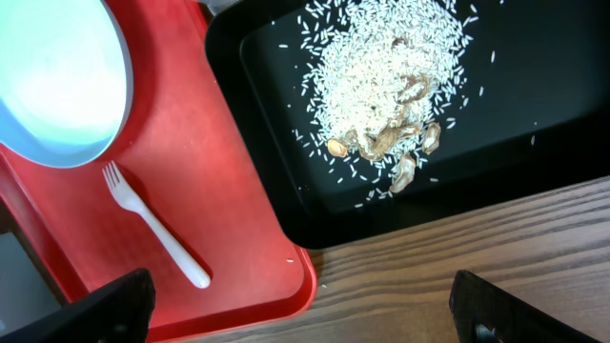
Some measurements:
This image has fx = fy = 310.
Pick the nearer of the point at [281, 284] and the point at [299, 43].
The point at [299, 43].
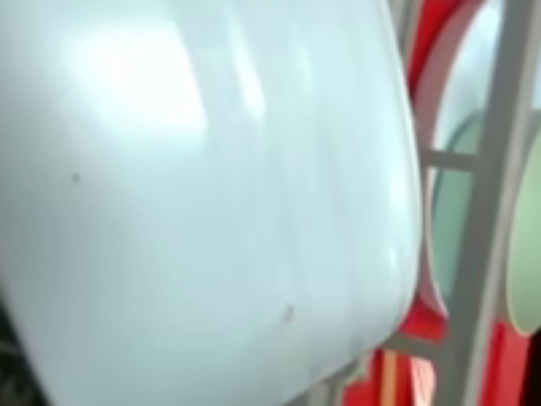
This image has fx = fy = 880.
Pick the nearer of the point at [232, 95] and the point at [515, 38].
The point at [232, 95].
